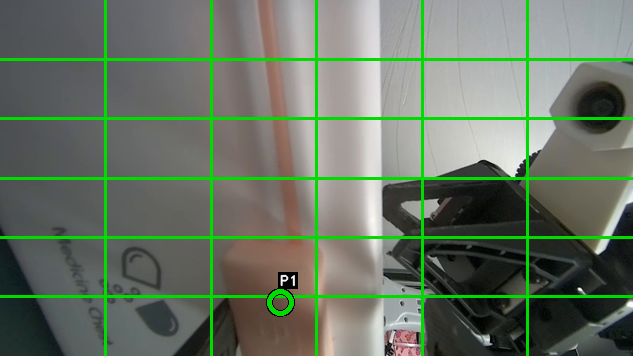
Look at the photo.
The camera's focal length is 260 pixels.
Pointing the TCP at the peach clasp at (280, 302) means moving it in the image up.
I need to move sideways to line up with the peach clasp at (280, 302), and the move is 1.5 cm left.
